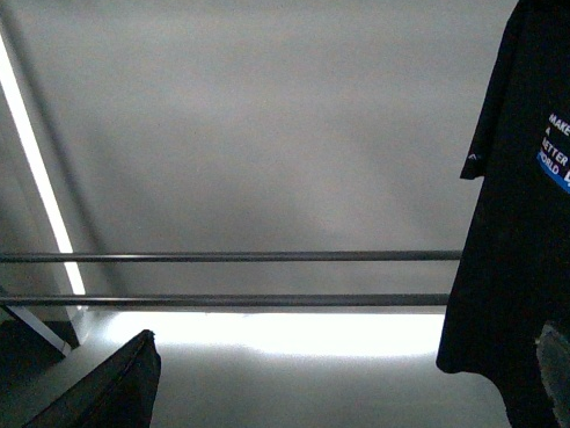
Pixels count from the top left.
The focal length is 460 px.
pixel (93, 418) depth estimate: 7 centimetres
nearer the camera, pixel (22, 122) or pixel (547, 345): pixel (547, 345)
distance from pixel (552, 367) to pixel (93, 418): 9 centimetres
